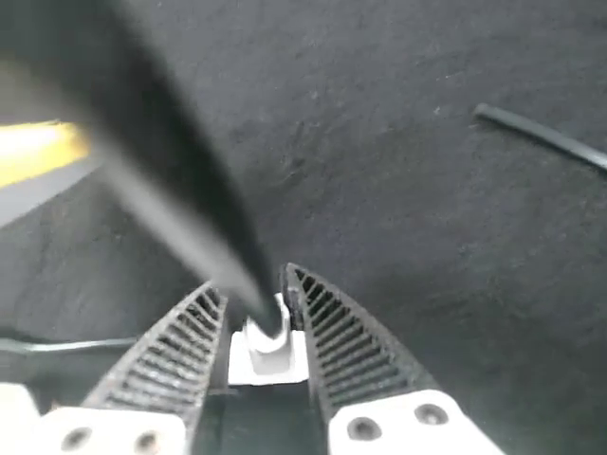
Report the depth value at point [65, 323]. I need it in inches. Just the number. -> 7.8
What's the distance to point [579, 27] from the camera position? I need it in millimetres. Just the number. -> 149
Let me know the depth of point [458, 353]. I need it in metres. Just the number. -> 0.145
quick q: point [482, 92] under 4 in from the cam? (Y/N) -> N
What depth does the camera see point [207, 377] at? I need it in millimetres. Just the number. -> 86
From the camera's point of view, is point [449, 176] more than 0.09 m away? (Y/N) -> Y
